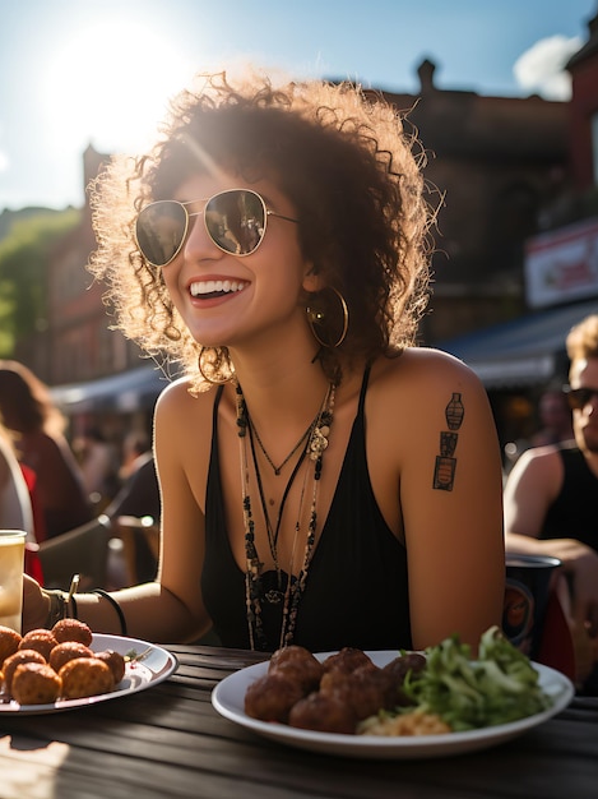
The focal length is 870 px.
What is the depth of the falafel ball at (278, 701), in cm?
130.9
